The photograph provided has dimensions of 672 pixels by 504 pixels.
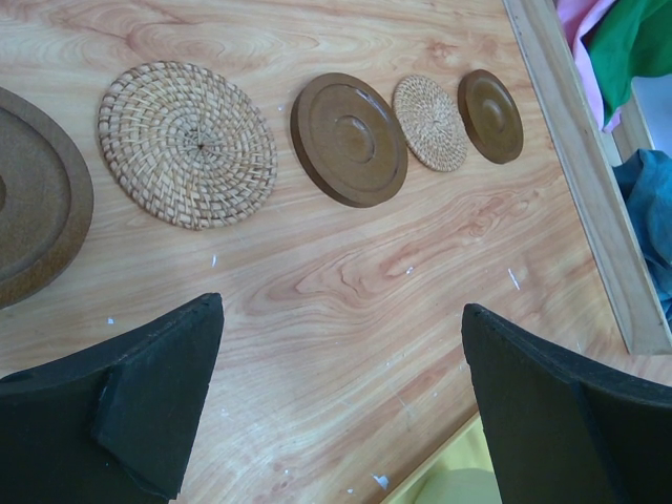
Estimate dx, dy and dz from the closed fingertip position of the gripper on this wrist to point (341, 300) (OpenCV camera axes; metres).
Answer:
(0.000, 0.014, 0.147)

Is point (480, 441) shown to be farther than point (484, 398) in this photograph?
Yes

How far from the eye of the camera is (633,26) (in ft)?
1.704

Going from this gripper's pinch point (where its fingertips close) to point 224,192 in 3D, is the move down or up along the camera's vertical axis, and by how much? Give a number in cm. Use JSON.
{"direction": "up", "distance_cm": 5.7}

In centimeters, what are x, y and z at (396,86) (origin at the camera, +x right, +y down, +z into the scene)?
(5.1, -15.9, 38.4)

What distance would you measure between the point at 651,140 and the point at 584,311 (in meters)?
0.365

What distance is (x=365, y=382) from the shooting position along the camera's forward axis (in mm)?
294

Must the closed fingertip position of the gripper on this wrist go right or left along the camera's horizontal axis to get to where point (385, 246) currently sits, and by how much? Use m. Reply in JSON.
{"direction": "right", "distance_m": 0.036}

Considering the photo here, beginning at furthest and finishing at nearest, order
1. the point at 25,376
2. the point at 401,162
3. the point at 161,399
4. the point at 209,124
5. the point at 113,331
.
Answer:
the point at 401,162 > the point at 209,124 > the point at 113,331 > the point at 161,399 > the point at 25,376

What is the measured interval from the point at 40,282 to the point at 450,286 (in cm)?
30.1

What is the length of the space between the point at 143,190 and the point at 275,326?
11.1cm

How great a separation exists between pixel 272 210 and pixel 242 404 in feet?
0.408

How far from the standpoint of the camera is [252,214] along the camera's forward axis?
0.879ft

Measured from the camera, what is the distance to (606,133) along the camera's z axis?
2.215 feet

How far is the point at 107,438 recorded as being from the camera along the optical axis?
78mm

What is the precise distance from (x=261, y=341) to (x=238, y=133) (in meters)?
0.135

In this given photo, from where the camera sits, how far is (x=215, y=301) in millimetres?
143

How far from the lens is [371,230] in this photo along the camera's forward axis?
32.8 centimetres

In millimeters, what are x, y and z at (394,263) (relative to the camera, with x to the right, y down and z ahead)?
(42, 6, 335)

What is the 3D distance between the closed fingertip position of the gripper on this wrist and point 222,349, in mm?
118

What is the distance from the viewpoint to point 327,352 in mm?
280

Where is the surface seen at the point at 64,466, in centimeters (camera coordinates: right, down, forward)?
(-4.7, 3.5, 6.8)

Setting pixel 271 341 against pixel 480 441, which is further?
pixel 480 441

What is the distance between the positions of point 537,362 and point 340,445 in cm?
21.2

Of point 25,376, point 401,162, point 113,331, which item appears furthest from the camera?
point 401,162

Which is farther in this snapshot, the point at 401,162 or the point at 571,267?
the point at 571,267

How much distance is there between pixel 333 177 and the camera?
0.994ft
